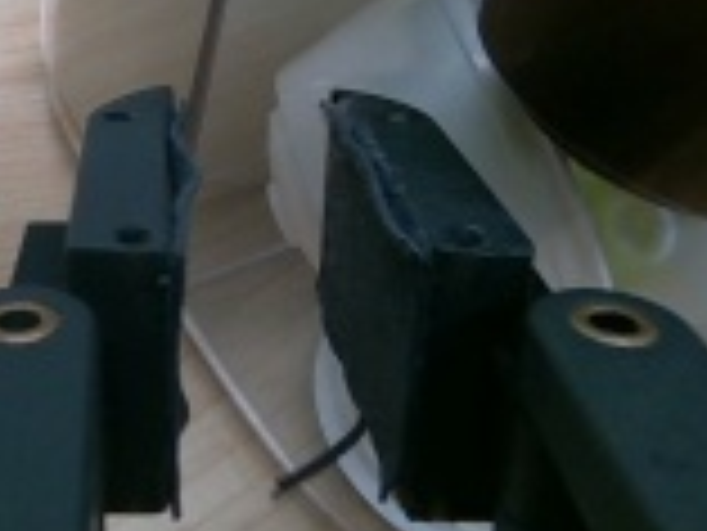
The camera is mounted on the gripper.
Query: If you measured straight from the spot at <15, 20> to the spot at <227, 245> with a ruler, what would you get (inches)? Use a full sentence.
Result: The spot at <15, 20> and the spot at <227, 245> are 3.0 inches apart.
Query: Tell me how far it is between the spot at <24, 290> and the spot at <339, 213>. (in inches) Use a full sentence.
Result: The actual distance between the spot at <24, 290> and the spot at <339, 213> is close to 1.5 inches.
Query: Camera distance of the spot at <339, 213> (inches)? Use a full sentence.
Result: The range from the camera to the spot at <339, 213> is 4.0 inches.
Query: What distance is there between the spot at <605, 348> and the spot at <457, 173> (inches)? Use a full sentence.
Result: The Euclidean distance from the spot at <605, 348> to the spot at <457, 173> measures 1.0 inches.
